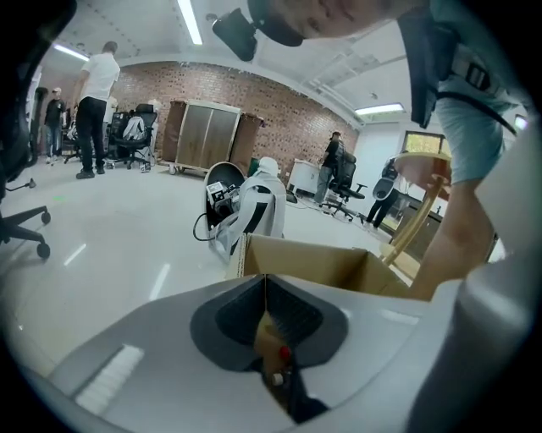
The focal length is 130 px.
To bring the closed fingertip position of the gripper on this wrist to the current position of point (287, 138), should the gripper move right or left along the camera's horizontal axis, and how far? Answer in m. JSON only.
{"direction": "right", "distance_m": 0.419}

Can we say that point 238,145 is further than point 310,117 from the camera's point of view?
No

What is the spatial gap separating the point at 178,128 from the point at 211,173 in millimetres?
1552

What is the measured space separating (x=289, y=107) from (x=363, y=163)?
8.411 feet

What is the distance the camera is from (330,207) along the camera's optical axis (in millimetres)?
2550

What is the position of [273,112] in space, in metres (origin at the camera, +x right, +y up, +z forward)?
(0.074, 2.365, 2.501)

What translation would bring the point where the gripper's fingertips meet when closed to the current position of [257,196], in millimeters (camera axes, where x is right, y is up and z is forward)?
(-51, 118, 347)

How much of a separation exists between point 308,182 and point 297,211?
1579 millimetres

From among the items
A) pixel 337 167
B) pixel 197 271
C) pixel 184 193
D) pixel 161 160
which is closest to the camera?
pixel 197 271

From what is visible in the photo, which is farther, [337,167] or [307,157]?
[307,157]

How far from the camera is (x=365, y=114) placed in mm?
2595

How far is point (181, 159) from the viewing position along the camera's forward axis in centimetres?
151.7

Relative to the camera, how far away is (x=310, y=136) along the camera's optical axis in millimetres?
2942

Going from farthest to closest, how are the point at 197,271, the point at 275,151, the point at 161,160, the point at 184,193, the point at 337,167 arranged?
the point at 275,151 → the point at 337,167 → the point at 161,160 → the point at 184,193 → the point at 197,271

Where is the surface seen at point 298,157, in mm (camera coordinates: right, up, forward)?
(737, 1468, 3117)

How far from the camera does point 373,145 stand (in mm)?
2770

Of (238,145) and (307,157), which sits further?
(307,157)

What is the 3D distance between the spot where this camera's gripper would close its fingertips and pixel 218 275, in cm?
48.3

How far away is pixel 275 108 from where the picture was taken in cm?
247.9

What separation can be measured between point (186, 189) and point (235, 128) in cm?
100.8

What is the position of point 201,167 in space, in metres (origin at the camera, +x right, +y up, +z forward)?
(-0.965, 0.657, 1.625)

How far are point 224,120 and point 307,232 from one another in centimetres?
173.4

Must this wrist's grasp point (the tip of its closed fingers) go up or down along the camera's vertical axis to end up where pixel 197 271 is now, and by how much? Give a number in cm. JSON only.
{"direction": "down", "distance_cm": 18.6}

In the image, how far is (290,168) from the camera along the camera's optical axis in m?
3.191

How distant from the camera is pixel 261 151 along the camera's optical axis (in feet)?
9.337

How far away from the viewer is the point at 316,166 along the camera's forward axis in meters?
2.842

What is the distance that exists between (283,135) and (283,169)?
0.832 m
